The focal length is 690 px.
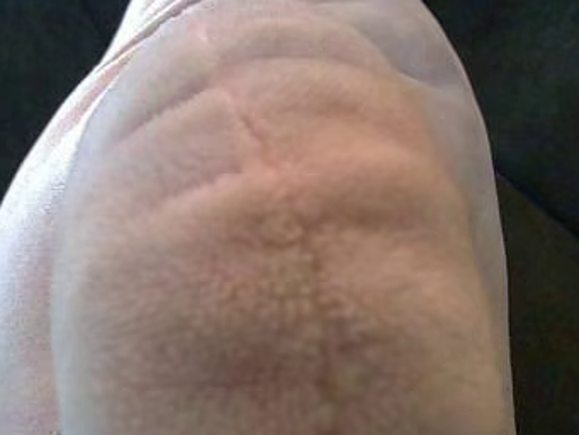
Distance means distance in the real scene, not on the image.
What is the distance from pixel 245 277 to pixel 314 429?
0.047 feet

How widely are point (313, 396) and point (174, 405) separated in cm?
1.2

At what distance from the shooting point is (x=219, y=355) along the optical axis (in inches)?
2.27

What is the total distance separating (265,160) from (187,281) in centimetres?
1.3

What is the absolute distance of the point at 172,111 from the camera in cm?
6.6

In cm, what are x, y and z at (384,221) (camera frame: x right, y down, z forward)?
(0.8, 0.0, 6.3)

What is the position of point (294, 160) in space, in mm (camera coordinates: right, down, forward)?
(0, -5, 61)

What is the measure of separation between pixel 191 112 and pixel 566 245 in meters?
0.389

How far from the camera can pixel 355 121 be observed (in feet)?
0.220

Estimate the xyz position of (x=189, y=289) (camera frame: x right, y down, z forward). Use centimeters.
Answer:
(-0.9, 0.6, 5.8)

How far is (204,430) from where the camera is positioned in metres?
0.058

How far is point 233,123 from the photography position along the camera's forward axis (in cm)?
6.3

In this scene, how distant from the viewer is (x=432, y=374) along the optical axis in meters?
0.062

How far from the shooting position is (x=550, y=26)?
50.1cm

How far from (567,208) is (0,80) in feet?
1.609

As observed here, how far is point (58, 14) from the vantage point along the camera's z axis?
61.6 cm

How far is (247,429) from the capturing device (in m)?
0.058
